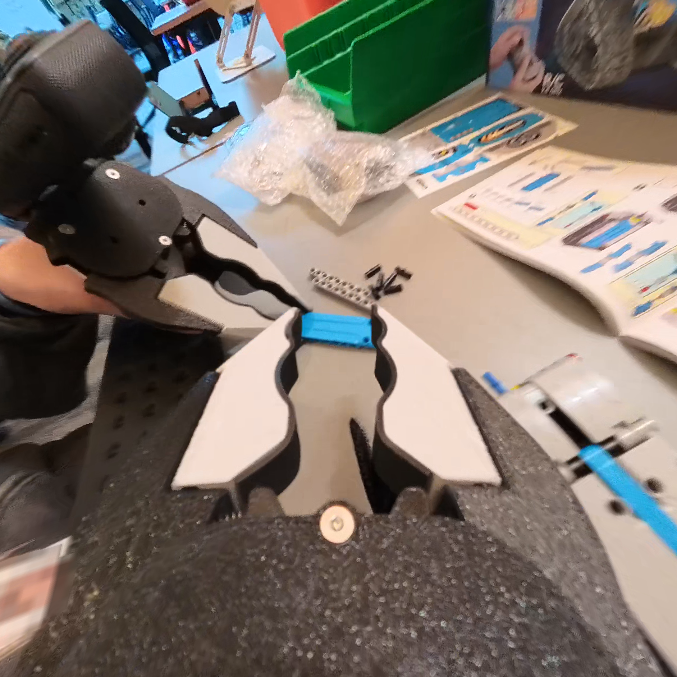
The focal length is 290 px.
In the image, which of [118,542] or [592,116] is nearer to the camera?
[118,542]

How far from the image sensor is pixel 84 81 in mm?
94

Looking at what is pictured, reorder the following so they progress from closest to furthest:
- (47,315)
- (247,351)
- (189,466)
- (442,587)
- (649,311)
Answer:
(442,587)
(189,466)
(247,351)
(649,311)
(47,315)

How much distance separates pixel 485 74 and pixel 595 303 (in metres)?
0.420

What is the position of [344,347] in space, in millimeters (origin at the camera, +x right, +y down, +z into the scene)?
(4, 7, 225)

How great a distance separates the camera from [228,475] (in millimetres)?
64

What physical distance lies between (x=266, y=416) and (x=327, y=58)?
0.607 m

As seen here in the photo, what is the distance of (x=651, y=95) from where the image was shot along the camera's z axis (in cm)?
26.2

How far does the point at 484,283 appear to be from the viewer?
8.65 inches

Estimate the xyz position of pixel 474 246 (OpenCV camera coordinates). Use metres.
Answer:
(0.114, -0.077, 0.242)

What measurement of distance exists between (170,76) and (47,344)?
56.38 inches

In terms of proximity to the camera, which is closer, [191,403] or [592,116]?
[191,403]

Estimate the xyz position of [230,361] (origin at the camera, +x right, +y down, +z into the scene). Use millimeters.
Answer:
(-36, 8, 97)

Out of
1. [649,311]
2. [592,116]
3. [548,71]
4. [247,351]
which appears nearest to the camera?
[247,351]

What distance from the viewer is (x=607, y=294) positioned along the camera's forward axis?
16.9cm

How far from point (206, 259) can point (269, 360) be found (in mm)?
140

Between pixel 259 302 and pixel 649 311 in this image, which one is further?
pixel 259 302

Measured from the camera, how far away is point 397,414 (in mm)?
77

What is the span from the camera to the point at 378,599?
0.043 m

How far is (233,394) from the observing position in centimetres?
8.4

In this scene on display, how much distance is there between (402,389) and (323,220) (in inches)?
11.12

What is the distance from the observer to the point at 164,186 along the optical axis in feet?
0.600

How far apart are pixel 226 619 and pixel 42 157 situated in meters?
0.155
